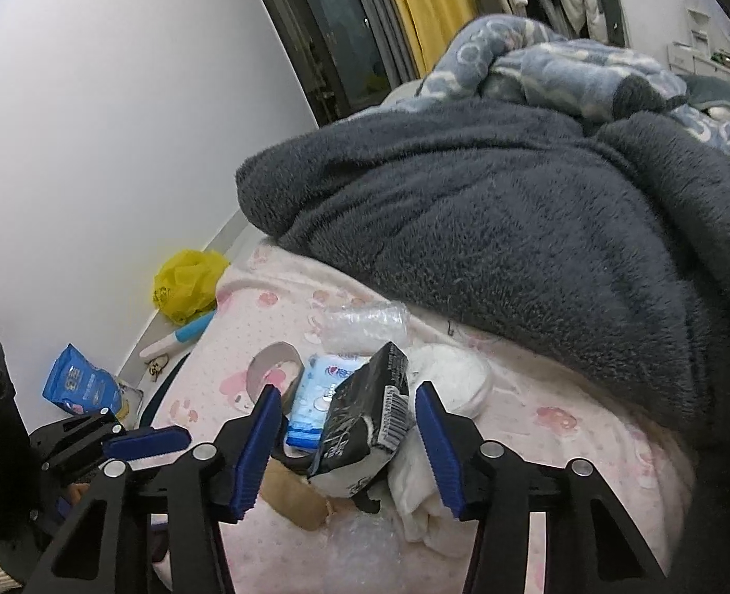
Operator: Does this frame include the black packet? Return a boolean.
Robot: true
Operator: From this vantage point, how far off is the spot at pixel (500, 71), in cm?
Robot: ~39.2 cm
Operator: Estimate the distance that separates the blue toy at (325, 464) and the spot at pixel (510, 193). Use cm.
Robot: not found
Operator: Camera-to-spot at pixel (137, 229) range, in cm?
Robot: ~99.9 cm
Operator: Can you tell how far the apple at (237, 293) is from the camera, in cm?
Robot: apple not found
Operator: Any blue-and-white packet in view? Return a boolean.
Robot: true
